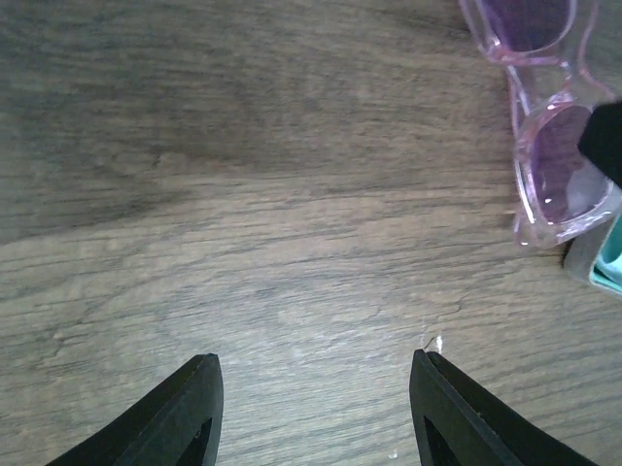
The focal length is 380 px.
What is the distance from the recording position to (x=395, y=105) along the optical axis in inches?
5.97

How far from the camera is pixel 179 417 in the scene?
0.067 metres

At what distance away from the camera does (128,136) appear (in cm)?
12.5

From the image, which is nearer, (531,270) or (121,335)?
(121,335)

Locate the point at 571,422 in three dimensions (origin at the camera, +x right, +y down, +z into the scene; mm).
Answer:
(163, 118, 239)

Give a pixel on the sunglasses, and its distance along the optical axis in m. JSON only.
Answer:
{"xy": [549, 146], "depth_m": 0.168}

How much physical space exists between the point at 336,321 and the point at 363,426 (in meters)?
0.061

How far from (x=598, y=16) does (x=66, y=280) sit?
248 mm

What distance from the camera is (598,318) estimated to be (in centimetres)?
22.3

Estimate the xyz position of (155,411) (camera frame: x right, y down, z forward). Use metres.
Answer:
(-0.027, 0.029, 0.064)

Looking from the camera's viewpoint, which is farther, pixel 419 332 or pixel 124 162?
pixel 419 332

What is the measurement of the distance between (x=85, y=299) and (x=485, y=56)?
0.183 meters

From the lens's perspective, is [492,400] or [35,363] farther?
[35,363]

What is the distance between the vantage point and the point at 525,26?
161 mm

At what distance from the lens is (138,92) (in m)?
0.123

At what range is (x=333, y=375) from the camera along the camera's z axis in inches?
6.80

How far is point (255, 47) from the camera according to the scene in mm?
131

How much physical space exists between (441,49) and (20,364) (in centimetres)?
19.6
